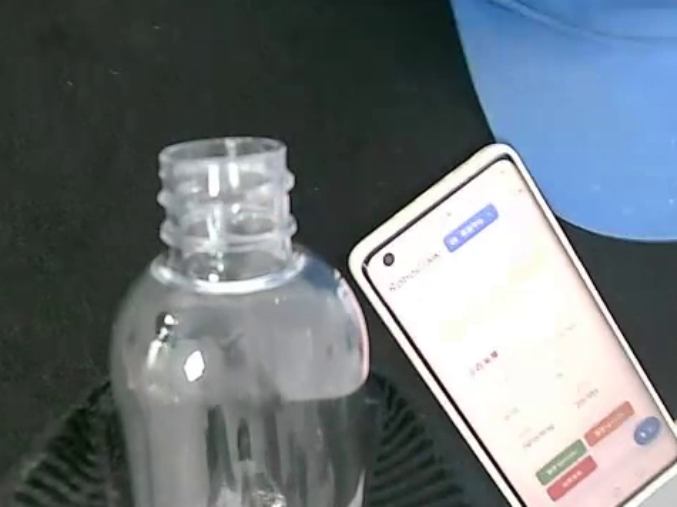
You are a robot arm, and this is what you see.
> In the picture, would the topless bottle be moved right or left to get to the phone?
right
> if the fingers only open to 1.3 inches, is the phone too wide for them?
Yes
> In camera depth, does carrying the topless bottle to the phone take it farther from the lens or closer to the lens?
farther
